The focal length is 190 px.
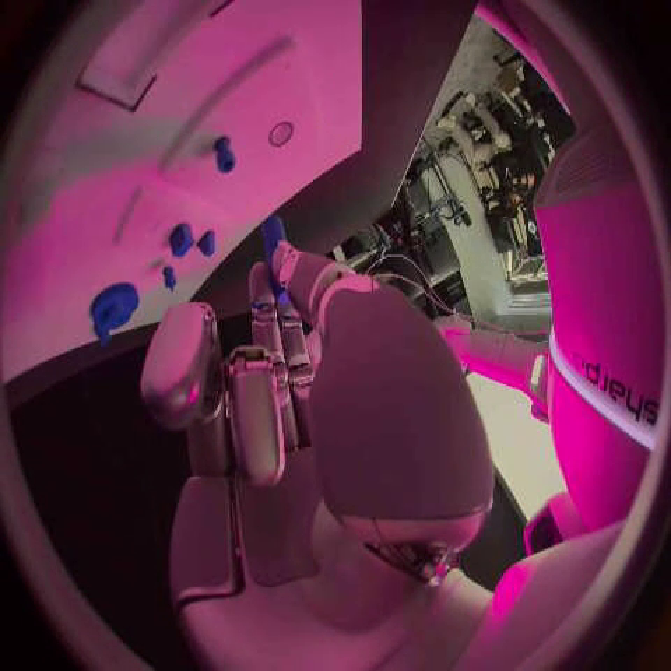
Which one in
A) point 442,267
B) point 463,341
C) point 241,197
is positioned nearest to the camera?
point 241,197

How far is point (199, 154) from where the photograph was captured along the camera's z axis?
0.290ft

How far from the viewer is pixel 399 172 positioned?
326 millimetres

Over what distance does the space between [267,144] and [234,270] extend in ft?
0.745

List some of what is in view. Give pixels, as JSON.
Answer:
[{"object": "gear", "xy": [112, 306]}]

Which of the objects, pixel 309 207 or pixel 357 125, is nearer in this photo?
pixel 357 125

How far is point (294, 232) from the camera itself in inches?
13.10

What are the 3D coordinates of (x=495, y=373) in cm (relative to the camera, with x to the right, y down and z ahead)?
(36.2, 7.0, 31.5)

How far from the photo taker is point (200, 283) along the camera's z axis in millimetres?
258

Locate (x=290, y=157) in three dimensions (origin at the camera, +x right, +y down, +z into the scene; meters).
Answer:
(-0.040, -0.139, 0.151)

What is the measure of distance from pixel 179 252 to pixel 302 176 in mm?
152

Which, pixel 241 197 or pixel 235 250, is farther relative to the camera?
pixel 235 250

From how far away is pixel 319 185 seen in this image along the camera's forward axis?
9.24 inches

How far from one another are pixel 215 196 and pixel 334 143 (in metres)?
0.133

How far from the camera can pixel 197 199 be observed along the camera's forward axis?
0.403 feet

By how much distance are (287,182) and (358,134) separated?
0.097m

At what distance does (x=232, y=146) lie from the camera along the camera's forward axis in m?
0.101

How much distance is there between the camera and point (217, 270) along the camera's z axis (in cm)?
26.5
